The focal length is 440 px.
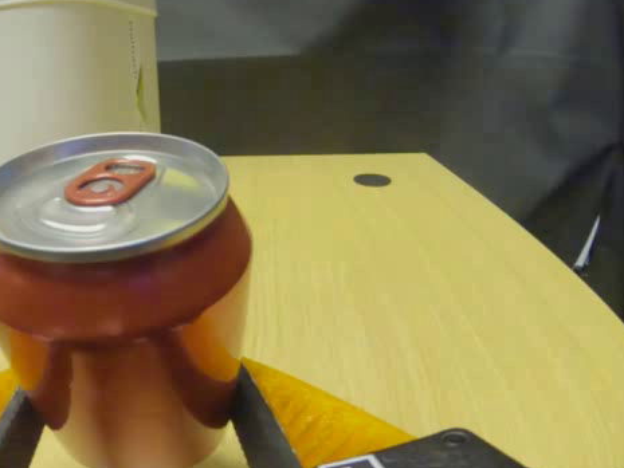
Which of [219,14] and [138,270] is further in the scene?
[219,14]

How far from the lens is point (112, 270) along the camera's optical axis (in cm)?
7.0

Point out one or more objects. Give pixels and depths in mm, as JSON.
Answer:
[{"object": "upright red pop can", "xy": [110, 299], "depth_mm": 70}, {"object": "wooden counter", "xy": [435, 313], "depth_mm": 330}]

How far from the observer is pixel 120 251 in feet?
0.225

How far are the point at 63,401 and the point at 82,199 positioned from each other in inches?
2.28

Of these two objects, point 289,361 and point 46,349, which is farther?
point 289,361

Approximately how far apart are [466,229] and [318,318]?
0.233m

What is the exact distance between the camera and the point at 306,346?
0.291 meters

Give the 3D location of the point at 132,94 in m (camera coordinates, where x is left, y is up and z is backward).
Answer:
(0.112, 0.102, -0.244)

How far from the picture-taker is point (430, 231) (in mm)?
461

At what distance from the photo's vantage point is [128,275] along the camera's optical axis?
0.234 feet

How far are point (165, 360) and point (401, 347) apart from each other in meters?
0.239

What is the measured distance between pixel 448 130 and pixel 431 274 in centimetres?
42.9

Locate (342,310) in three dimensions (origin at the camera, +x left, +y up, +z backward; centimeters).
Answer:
(-2.7, -6.7, -33.2)

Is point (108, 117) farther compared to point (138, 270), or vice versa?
point (108, 117)

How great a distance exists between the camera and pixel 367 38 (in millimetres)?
634

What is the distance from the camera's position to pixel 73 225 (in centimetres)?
7.2

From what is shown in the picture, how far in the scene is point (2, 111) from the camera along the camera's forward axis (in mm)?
160
